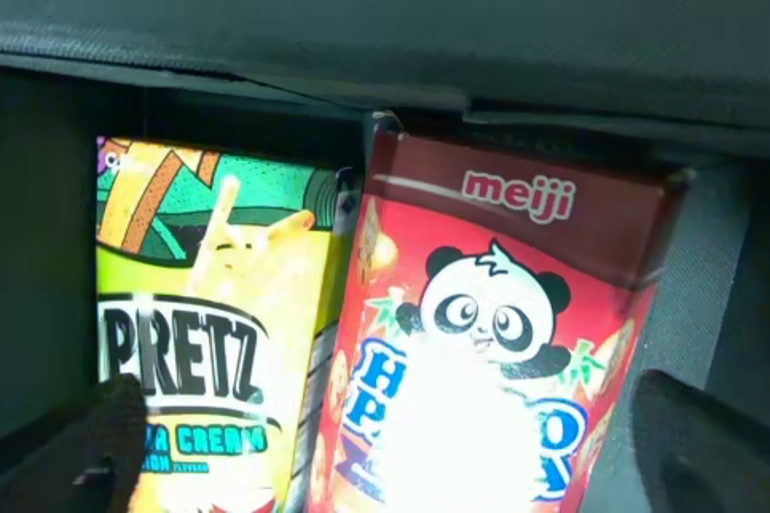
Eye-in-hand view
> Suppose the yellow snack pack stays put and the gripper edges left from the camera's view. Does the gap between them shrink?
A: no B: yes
B
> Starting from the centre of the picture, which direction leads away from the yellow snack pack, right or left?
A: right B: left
A
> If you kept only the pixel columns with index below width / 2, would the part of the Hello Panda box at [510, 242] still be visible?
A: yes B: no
B
